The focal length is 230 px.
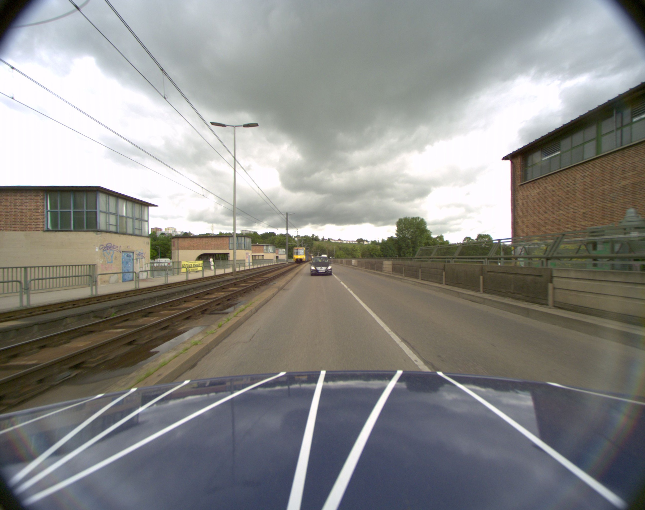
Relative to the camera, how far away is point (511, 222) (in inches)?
660

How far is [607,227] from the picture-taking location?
1133 cm

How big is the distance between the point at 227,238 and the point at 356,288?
3447 centimetres

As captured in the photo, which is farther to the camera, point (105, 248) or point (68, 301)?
point (105, 248)

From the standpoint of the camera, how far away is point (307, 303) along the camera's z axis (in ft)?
26.6

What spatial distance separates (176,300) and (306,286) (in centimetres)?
636

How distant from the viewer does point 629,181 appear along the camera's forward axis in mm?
10515

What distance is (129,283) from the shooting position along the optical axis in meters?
14.7

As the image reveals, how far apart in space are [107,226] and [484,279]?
18.9m

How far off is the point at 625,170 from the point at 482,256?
28.0ft

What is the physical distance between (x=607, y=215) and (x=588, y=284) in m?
11.7

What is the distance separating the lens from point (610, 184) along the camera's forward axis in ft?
36.7

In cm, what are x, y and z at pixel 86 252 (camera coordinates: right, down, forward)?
(-1321, -26, 1260)

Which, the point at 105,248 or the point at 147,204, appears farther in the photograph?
the point at 147,204

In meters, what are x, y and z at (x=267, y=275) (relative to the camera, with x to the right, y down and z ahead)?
(-4.77, 1.48, 19.09)

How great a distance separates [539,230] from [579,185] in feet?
10.6

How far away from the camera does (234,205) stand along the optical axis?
47.9ft

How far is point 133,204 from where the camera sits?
600 inches

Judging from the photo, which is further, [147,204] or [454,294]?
[147,204]

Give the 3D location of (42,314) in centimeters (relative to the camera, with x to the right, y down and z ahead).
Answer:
(-833, 168, 671)

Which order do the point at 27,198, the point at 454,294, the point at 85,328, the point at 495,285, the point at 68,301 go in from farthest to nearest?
the point at 27,198
the point at 68,301
the point at 454,294
the point at 495,285
the point at 85,328

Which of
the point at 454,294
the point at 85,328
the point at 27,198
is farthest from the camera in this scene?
the point at 27,198

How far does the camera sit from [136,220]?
15.4 m
